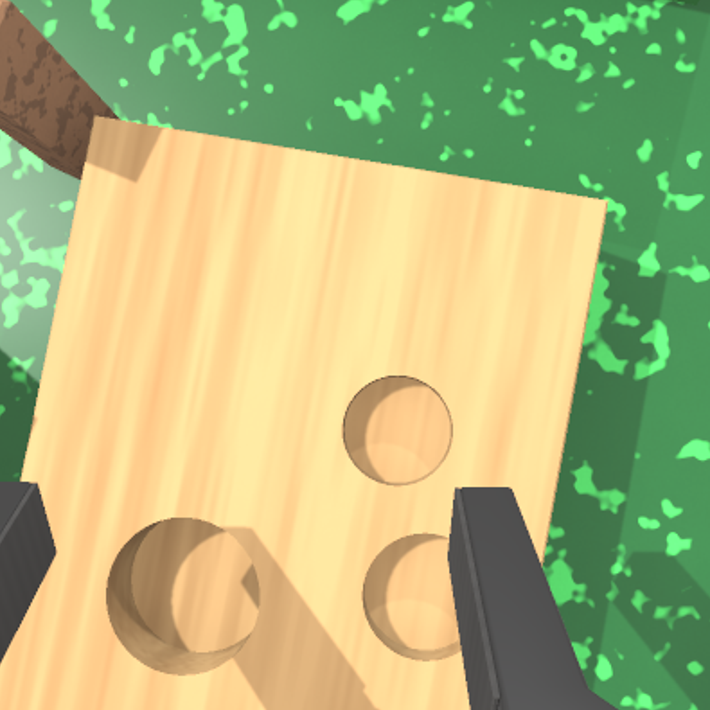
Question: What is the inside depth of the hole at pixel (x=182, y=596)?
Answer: 13 millimetres

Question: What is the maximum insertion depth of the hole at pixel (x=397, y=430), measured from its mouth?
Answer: 6 millimetres

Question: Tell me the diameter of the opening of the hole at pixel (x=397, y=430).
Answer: 21 millimetres

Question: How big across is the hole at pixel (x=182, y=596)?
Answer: 30 millimetres

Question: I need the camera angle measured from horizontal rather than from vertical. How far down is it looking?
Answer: 84 degrees

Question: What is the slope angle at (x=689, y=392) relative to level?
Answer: 0 degrees

